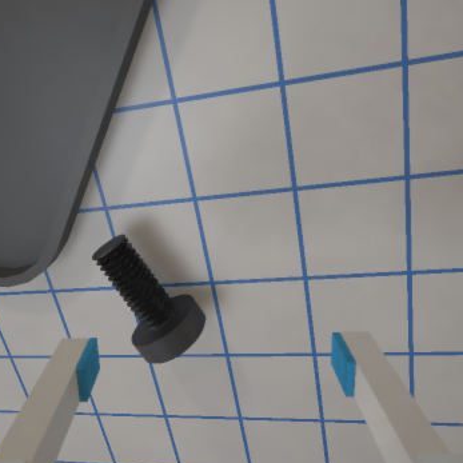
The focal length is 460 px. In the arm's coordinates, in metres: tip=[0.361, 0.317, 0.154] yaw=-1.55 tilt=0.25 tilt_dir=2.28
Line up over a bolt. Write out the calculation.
Bolt: pixel (151, 304)
Spot straight below the gripper: (244, 234)
Offset right in the image ≈ -0.042 m
Offset up in the image ≈ -0.028 m
Image right, in the arm's axes = (cos(yaw), sin(yaw)) = (cos(-1.55), sin(-1.55)) = (0.021, -1.000)
Image up, in the arm's axes = (-sin(yaw), cos(yaw)) = (1.000, 0.021)
Move = offset right · image right + offset up · image up = -0.042 · (0.021, -1.000) + (-0.028) · (1.000, 0.021) = (-0.029, 0.041) m
New position = tip + move = (0.361, 0.317) + (-0.029, 0.041) = (0.332, 0.358) m
Length of the move = √((-0.029)² + 0.041²) = 0.050 m
Already lined up (within 0.02 m)? 0.050 ≥ 0.02, so no
